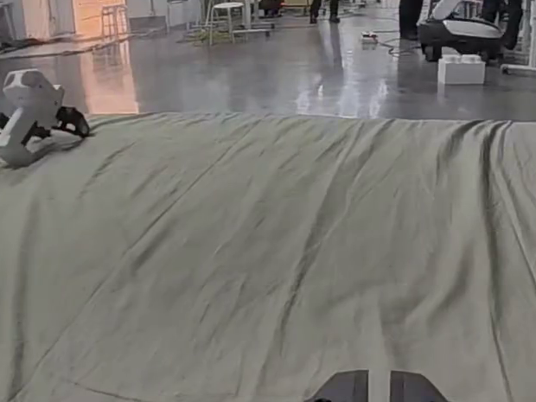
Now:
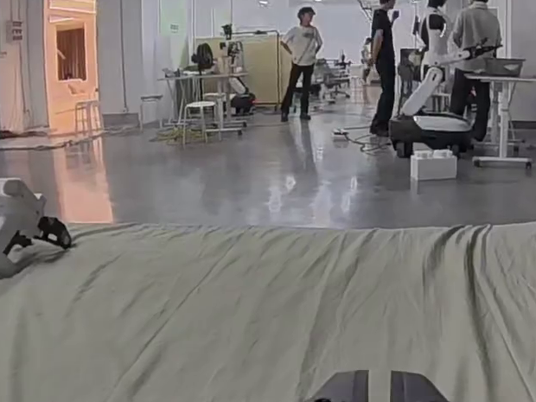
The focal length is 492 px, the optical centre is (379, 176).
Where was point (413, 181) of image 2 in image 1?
[440, 85]
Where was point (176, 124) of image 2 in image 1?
[203, 26]
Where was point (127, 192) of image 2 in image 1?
[153, 94]
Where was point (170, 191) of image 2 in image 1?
[197, 92]
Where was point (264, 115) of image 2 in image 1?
[293, 17]
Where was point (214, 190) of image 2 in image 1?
[241, 90]
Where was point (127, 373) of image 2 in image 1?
[133, 248]
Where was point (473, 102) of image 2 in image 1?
[505, 10]
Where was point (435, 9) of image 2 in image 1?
out of view
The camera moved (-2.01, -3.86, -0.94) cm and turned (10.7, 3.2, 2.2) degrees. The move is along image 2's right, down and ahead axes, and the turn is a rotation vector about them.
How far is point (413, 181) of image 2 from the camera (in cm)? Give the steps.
Same point in image 1: (440, 85)
Lens distortion: small
Corrected for the turn = (440, 85) rotated by (-10.7, -3.2, -2.2) degrees = (410, 176)
Disparity in y = 176 - 181 = -5 px, too small to triangulate
Depth ≈ 363.2 cm
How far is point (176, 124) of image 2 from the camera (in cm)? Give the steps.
Same point in image 1: (203, 26)
Lens distortion: too large to triangulate
Depth ≈ 604.0 cm
